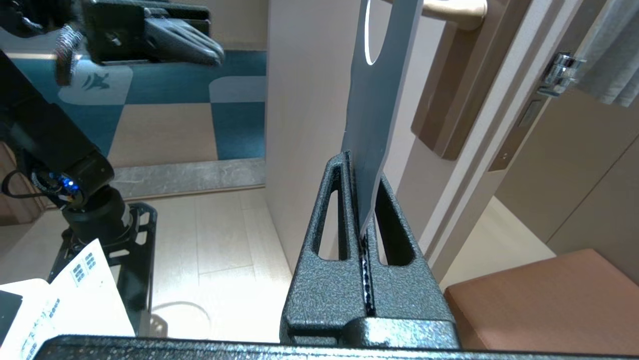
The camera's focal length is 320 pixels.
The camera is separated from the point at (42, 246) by 116.4 cm.
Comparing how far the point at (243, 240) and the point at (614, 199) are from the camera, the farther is the point at (243, 240).
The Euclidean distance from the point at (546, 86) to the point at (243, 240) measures 115.0 cm.
